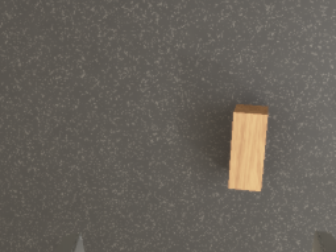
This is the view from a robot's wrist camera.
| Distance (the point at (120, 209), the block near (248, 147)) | 0.15 metres. |
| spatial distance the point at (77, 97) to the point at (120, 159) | 0.07 metres. |
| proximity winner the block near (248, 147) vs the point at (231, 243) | The block near (248, 147). |
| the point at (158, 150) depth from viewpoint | 0.43 metres. |
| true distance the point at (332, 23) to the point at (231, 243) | 0.22 metres. |
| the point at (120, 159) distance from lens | 0.44 metres. |
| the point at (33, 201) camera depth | 0.47 metres. |
